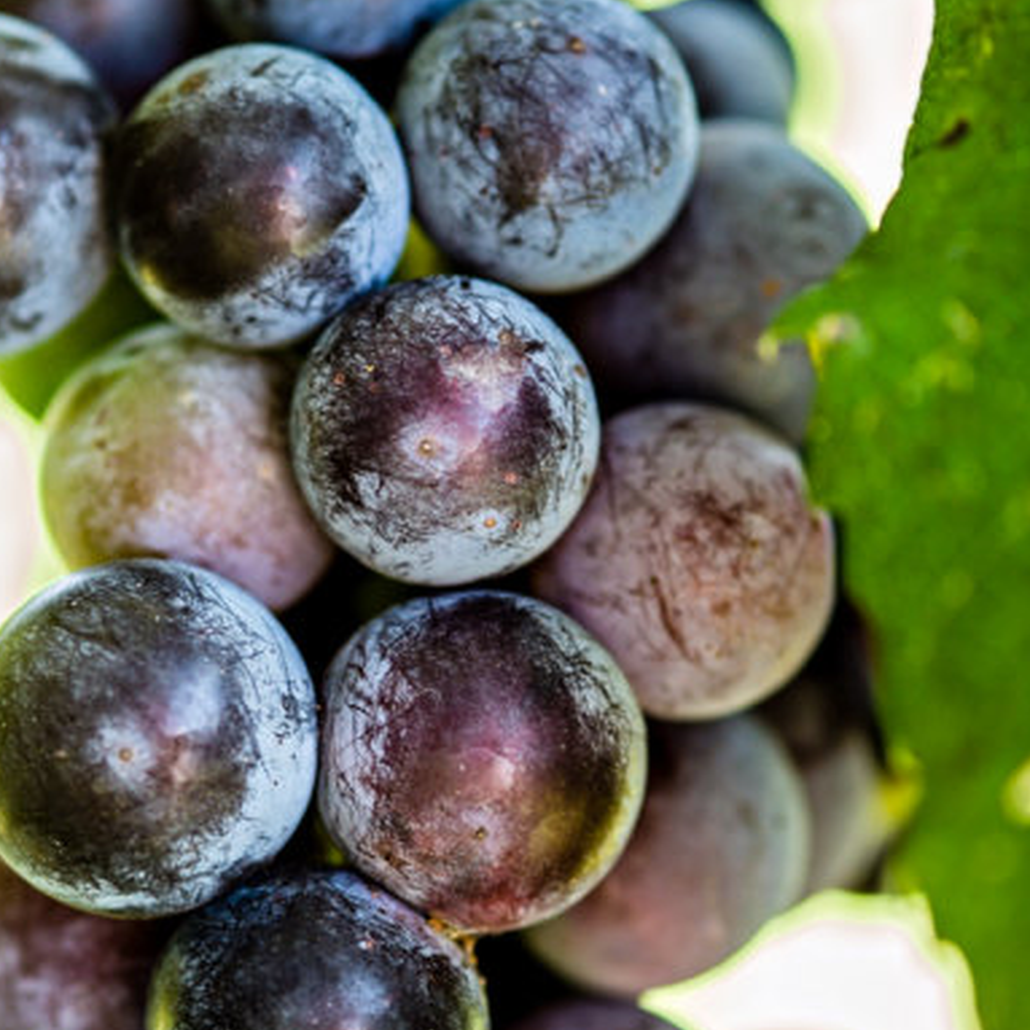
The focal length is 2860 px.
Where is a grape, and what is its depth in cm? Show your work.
Location: (138, 738)
Edges: (1, 856), (275, 622)
Size in pixels = sqrt((275 - 1)^2 + (856 - 622)^2) = 360 px
Actual size: about 1.6 cm
Distance from the camera = focal length * actual size / size in pixels = 2860 * 1.6 / 360 = 12.7 cm
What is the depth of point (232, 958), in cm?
12.8
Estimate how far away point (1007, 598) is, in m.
0.121
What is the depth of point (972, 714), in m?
0.122
